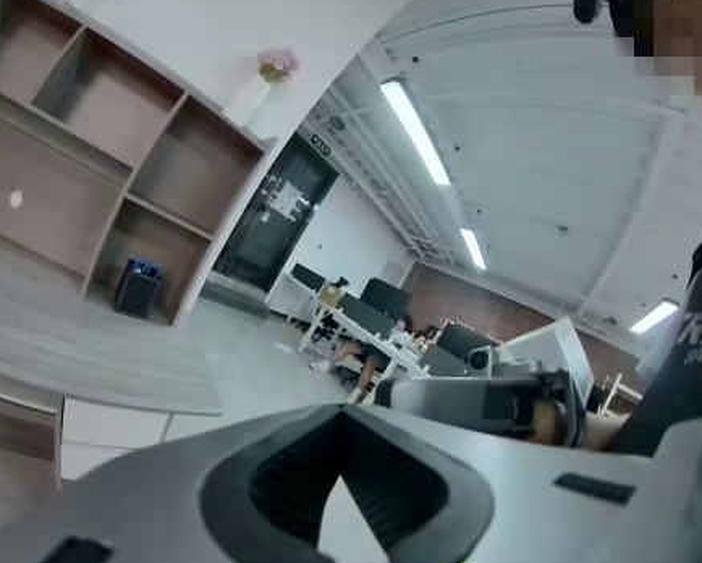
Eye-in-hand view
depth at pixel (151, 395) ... 0.26 m.
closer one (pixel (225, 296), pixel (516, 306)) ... Pixel (225, 296).
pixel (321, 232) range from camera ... 3.20 m.
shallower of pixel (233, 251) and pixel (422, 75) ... Pixel (422, 75).
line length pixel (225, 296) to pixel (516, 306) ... 4.06 m.
